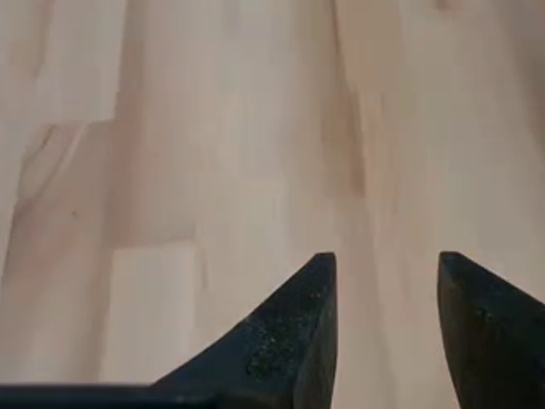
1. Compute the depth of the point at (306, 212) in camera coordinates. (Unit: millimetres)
289 mm
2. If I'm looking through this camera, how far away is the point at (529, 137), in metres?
0.306 m
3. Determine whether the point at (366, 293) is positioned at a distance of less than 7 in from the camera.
no
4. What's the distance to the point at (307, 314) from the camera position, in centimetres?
7.8 cm
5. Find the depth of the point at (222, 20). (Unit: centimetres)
35.3 cm
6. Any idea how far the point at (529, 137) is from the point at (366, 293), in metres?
0.143 m
